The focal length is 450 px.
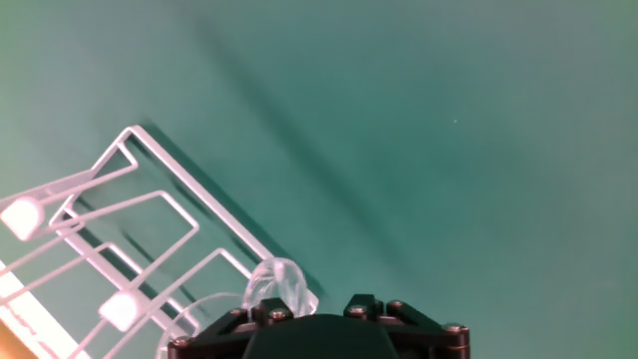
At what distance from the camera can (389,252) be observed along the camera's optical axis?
0.404m

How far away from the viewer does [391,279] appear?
1.347 ft

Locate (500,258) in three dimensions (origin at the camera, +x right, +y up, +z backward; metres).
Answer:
(0.154, -0.063, -0.391)

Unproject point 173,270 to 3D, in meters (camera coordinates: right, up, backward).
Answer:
(-0.146, -0.083, -0.442)

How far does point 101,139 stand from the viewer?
415mm

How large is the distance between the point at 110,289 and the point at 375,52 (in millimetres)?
348

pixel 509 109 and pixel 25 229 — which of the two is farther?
pixel 509 109

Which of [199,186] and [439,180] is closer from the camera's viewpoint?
[439,180]

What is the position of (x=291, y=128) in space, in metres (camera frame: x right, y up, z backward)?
(-0.027, 0.050, -0.387)

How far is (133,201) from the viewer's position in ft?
1.383

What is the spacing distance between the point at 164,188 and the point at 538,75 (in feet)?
1.091

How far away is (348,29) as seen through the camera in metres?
0.359

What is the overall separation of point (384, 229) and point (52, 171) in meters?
0.320

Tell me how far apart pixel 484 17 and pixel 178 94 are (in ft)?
0.846

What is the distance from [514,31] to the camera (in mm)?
343

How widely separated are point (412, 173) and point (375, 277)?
4.08 inches

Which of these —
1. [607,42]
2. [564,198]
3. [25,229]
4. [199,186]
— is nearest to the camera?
[25,229]

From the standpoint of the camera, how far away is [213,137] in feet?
1.309

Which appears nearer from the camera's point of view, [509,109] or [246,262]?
[509,109]

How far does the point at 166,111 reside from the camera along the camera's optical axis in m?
0.399

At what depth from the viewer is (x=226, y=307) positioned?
0.447 meters

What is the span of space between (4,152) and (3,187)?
0.037 metres

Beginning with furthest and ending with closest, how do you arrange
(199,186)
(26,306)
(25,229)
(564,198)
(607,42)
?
(26,306) → (199,186) → (564,198) → (607,42) → (25,229)
